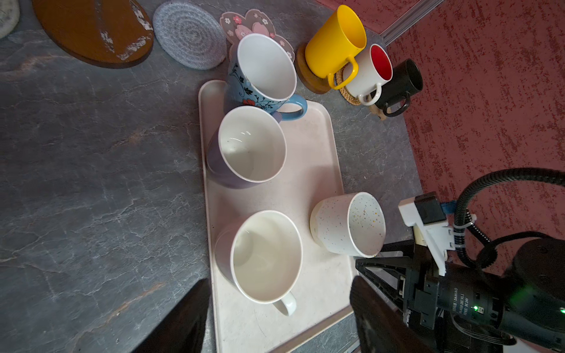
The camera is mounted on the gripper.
When laying out callouts, which side of the plain white cup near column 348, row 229, right or left, is nearer the gripper?
(A) right
(B) left
B
Which way should the gripper drift, right or left, to bump into the pale spiral coaster near column 189, row 33?
(A) left
(B) right
A
